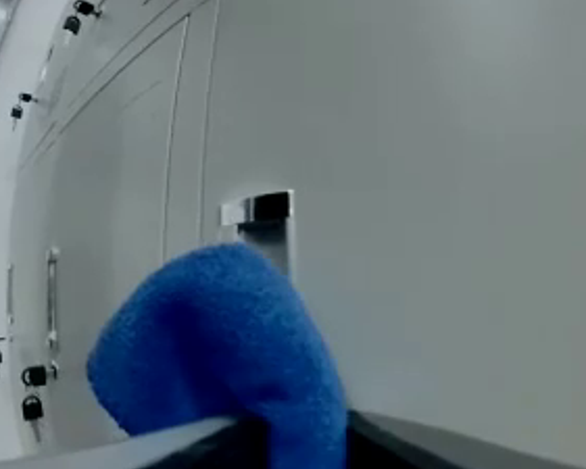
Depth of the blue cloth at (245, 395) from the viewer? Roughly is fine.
9cm
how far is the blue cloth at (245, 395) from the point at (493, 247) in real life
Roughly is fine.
9cm
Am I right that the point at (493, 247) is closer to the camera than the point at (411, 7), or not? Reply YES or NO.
YES
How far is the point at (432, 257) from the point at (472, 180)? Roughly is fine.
3cm
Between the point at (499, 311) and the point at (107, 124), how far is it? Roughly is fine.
31cm
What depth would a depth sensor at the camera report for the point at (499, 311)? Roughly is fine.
8cm
